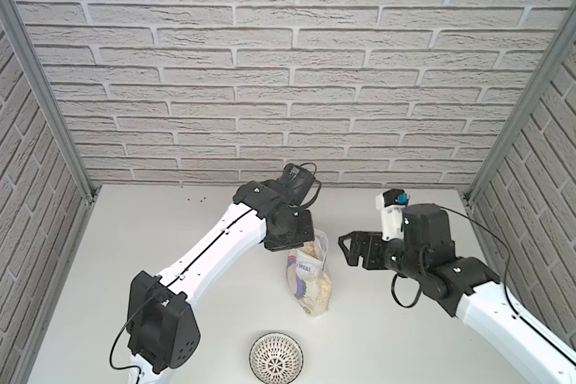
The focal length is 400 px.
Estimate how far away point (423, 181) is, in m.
1.24
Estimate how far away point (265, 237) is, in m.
0.64
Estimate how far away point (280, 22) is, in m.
0.87
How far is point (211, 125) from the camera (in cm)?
108.3
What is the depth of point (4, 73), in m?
0.86
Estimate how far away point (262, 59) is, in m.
0.94
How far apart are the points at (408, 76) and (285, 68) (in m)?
0.30
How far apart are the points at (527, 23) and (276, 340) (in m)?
0.88
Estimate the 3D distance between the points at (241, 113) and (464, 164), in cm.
66.6
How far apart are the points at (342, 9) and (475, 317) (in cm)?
67.7
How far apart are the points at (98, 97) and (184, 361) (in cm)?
74.4
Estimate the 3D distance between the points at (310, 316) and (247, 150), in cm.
49.1
